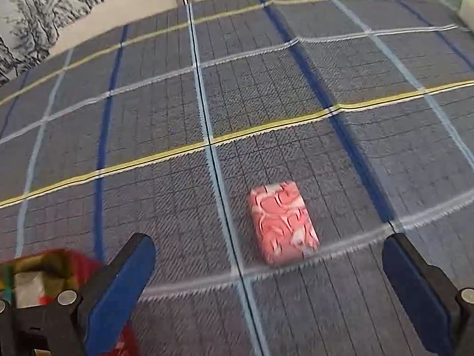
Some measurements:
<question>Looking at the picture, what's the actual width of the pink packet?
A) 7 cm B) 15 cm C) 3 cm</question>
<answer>C) 3 cm</answer>
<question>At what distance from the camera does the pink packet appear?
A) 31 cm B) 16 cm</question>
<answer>B) 16 cm</answer>
